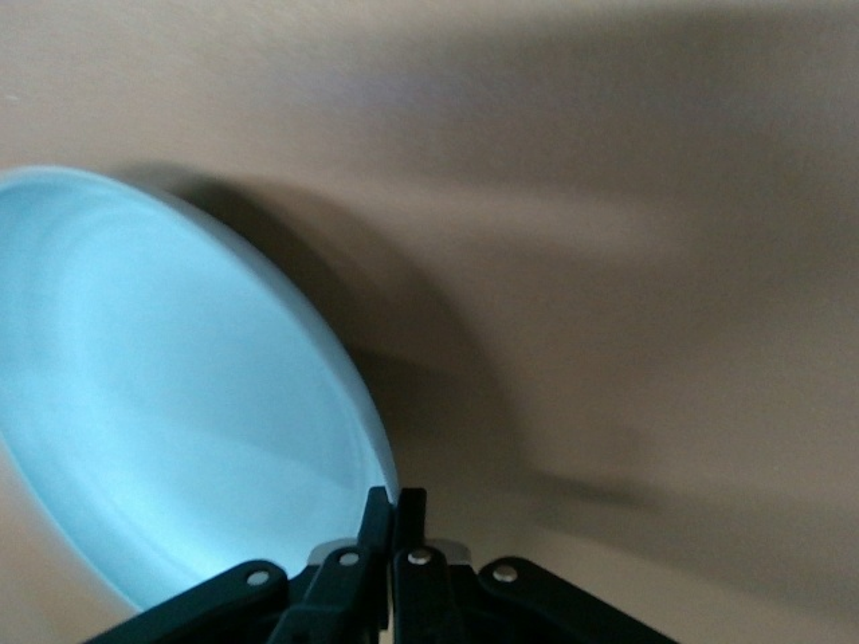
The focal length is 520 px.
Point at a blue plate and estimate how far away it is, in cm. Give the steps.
Location: (192, 428)
Edge pixels: (24, 170), (283, 567)
Apparent size = √((283 − 24)² + (567 − 170)²) = 474 px
True size ≈ 16.5 cm
Depth = focal length × true size / apparent size = 520 × 16.5 / 474 = 18.1 cm
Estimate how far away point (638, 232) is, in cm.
12.1
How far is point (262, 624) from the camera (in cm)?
10.4
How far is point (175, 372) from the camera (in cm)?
19.2
